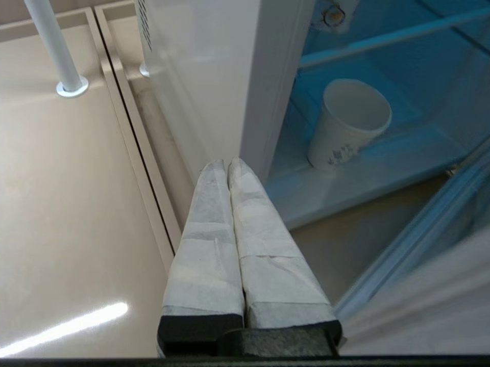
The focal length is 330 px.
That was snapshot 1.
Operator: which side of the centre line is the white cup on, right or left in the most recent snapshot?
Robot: right
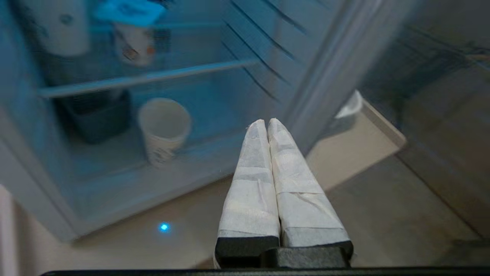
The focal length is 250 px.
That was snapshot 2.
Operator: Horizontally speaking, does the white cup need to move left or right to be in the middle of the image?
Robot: right
